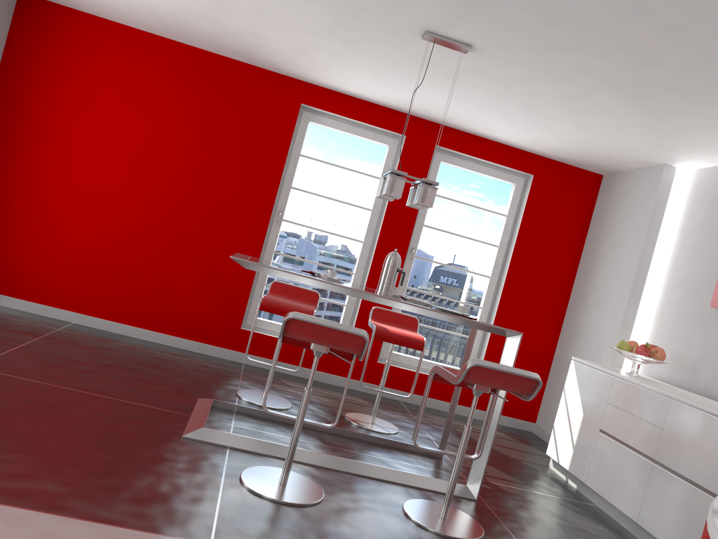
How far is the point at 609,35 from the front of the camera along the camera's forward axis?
318 cm

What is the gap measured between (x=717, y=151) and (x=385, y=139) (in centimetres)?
273

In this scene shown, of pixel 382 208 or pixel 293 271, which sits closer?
pixel 293 271

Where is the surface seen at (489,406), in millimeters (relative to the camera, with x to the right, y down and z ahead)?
(761, 802, 3639)

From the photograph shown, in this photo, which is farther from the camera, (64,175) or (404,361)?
(404,361)

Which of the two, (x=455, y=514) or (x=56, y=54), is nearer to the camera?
(x=455, y=514)

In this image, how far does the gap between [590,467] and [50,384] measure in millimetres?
3488

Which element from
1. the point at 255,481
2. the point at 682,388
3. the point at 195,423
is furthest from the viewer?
the point at 682,388

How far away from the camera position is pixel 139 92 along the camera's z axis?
5.40 metres

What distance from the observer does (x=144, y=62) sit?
5390 millimetres

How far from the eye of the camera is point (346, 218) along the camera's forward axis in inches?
230

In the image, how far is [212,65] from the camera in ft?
18.0

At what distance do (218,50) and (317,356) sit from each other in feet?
11.4

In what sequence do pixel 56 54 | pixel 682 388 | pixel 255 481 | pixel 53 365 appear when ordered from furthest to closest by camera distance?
pixel 56 54 → pixel 682 388 → pixel 53 365 → pixel 255 481

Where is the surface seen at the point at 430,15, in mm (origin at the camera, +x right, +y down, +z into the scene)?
(403, -1438, 3518)

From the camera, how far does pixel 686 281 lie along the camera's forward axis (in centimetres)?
481

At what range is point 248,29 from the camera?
460 centimetres

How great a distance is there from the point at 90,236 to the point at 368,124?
2650 mm

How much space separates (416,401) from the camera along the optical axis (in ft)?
19.3

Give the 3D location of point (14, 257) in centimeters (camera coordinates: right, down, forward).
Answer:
(-294, -10, 530)

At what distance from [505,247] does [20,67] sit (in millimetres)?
4606

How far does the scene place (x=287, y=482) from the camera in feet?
10.00

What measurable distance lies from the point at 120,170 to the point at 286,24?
6.87ft
